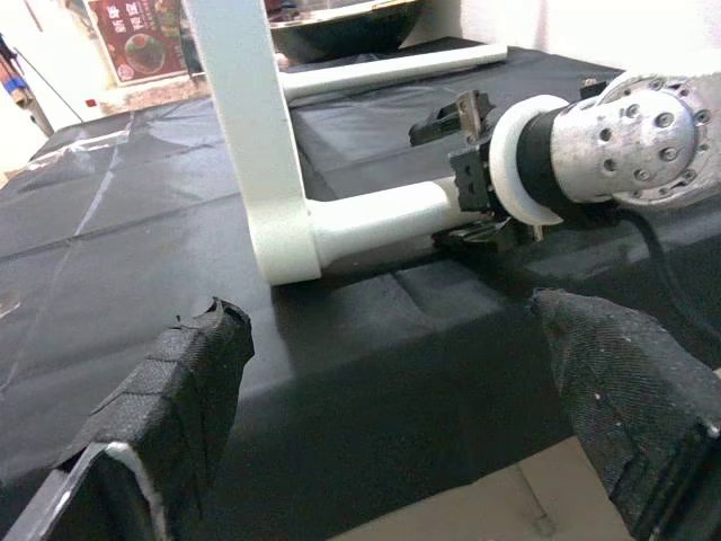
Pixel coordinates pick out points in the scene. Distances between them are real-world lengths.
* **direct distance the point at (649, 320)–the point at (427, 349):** 16.5 cm
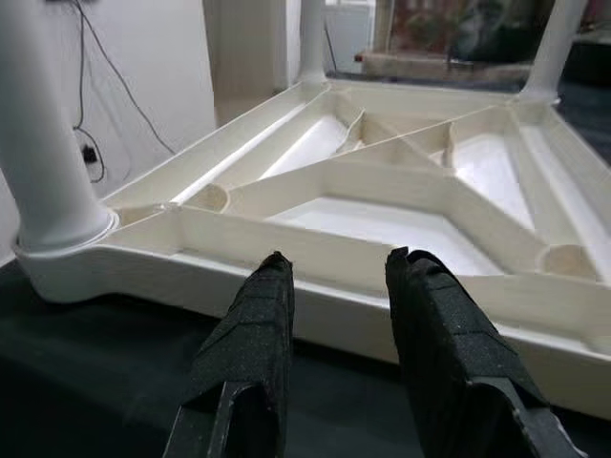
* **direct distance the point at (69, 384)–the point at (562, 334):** 19.7 cm
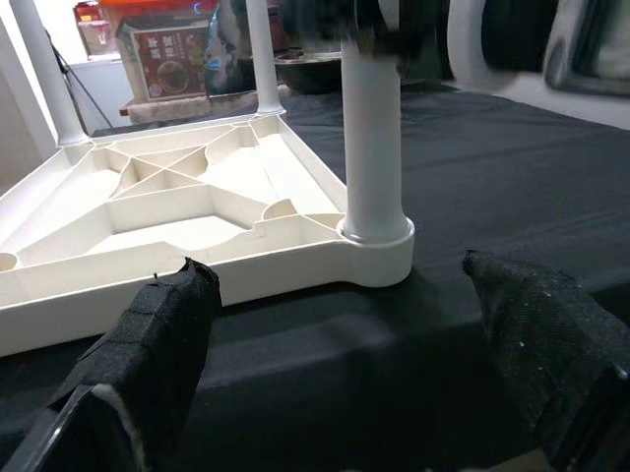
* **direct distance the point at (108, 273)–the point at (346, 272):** 15.9 cm
